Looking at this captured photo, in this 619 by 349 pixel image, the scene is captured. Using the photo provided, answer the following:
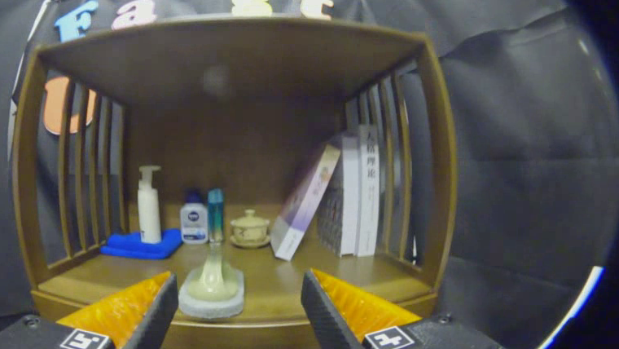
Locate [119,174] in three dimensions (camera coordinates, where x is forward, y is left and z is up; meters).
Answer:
(0.465, 0.411, 0.000)

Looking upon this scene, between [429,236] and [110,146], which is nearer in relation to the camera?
[429,236]

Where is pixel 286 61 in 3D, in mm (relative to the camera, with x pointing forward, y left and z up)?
(361, 25, 194)

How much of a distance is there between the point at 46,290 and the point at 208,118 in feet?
1.652

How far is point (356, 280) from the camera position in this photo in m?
0.352

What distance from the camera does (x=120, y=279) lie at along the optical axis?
0.908 feet

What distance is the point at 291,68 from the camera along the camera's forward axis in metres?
0.387

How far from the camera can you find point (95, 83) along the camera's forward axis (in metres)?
0.315

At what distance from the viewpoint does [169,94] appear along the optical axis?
45.1cm

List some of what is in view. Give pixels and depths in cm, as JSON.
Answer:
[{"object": "white pump bottle", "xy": [149, 205], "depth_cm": 44.1}, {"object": "blue cloth", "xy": [141, 250], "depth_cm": 37.8}, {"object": "lidded ceramic cup", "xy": [249, 228], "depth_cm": 48.9}, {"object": "countertop", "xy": [278, 278], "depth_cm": 36.1}]

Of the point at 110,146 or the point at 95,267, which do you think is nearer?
the point at 95,267

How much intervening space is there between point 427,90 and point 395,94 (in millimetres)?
84

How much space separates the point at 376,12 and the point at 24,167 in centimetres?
144.9

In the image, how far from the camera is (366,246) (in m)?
0.450

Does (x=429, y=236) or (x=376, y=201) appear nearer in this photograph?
(x=429, y=236)

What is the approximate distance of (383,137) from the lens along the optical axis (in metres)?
0.439

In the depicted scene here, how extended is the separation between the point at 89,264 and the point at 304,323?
1.169 ft

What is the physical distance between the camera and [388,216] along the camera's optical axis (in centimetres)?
42.9
